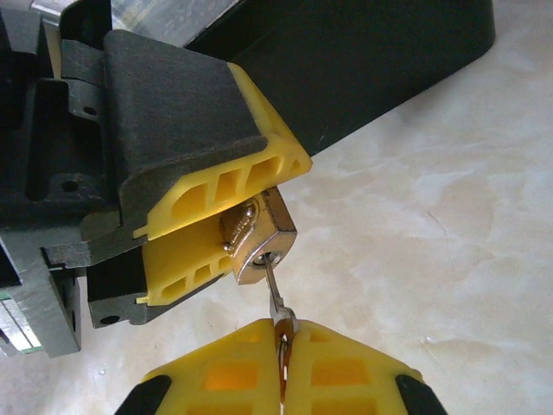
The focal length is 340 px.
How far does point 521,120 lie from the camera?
0.426 feet

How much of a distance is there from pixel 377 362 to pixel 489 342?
6.1 centimetres

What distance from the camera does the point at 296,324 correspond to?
8.7cm

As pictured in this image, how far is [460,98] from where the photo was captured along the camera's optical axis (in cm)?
14.8

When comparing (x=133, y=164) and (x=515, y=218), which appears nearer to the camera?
(x=133, y=164)

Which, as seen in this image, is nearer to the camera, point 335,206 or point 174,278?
point 174,278

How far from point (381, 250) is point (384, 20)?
3.49 inches

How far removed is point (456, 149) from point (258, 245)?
9.6cm

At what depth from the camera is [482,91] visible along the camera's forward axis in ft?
0.472

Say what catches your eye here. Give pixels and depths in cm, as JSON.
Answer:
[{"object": "counter", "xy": [449, 225], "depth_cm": 12.9}, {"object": "key", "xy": [275, 290], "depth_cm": 10.4}, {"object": "painted box", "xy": [363, 60], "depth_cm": 13.8}, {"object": "padlock", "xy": [260, 238], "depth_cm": 10.1}]

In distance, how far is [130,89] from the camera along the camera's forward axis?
0.264ft

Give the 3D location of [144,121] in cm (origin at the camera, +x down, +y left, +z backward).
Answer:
(-1.9, 3.0, -7.5)

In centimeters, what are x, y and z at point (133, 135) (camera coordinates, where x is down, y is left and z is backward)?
(-1.5, 3.1, -7.2)

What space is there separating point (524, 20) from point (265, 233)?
0.495ft

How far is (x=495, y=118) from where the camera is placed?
5.35 inches

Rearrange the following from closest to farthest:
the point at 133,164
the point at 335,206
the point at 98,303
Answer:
the point at 133,164 → the point at 98,303 → the point at 335,206

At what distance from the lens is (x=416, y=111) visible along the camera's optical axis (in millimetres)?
158

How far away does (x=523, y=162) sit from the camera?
12.3cm
